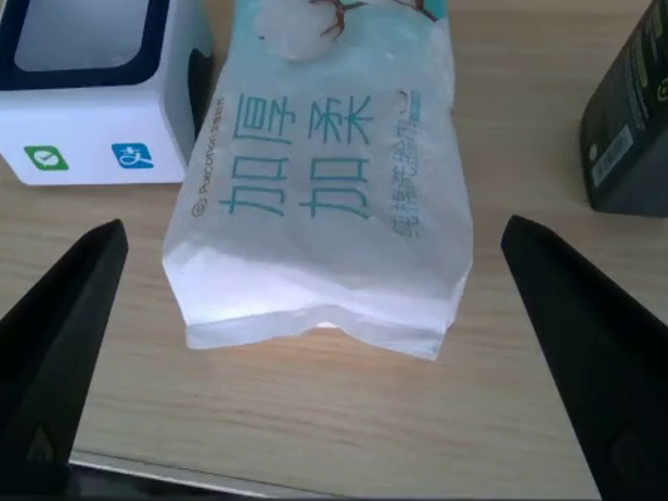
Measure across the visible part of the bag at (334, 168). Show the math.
Physical span ≈ 10.5 cm
Edge pixels: (191, 162), (462, 174)
Span in pixels = √((462 - 191)² + (174 - 162)²) = 271 px
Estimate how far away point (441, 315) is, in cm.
16.9
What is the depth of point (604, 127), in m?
0.226
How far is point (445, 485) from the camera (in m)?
0.192
